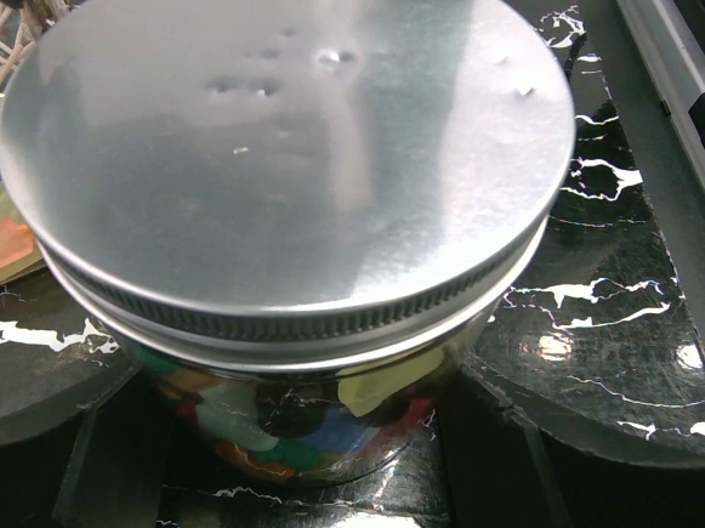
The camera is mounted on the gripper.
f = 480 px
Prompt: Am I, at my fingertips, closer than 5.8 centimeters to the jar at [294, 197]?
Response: nope

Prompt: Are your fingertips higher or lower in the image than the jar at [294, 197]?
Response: lower

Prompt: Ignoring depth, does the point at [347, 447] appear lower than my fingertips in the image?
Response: yep

